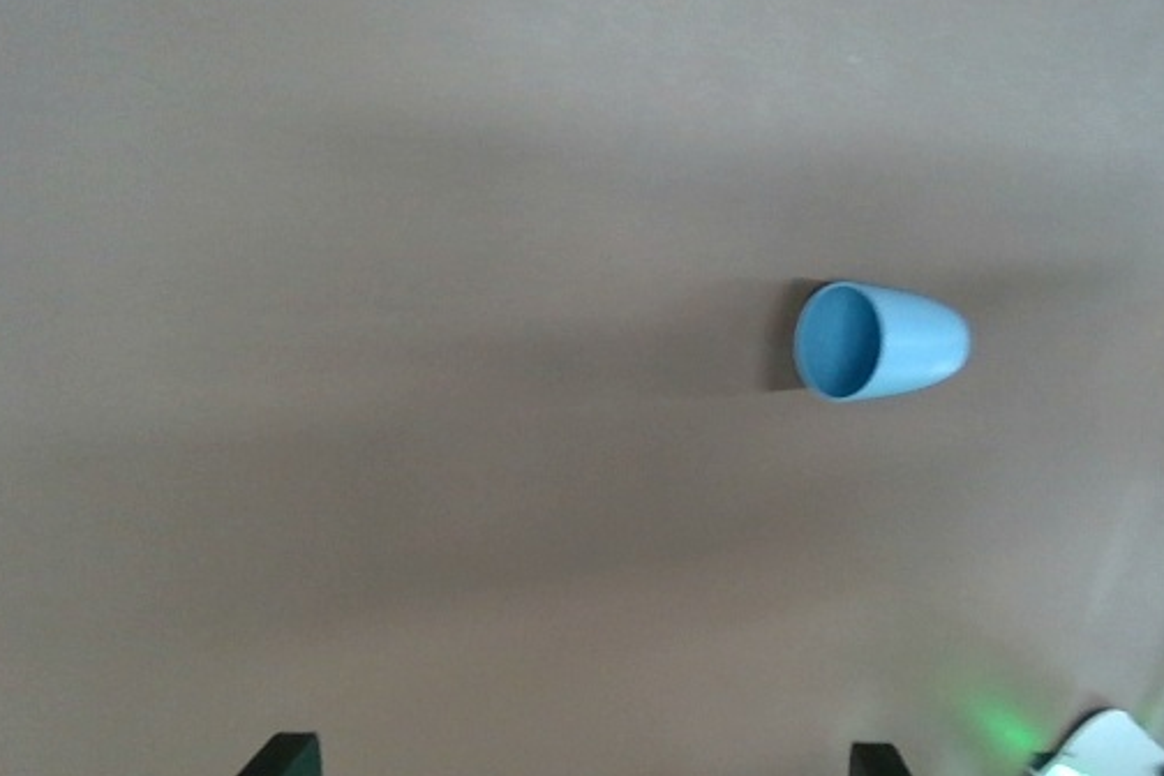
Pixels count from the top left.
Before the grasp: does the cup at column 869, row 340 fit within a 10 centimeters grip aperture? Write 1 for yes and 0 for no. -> 1
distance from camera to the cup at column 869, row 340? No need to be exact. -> Roughly 62 centimeters.
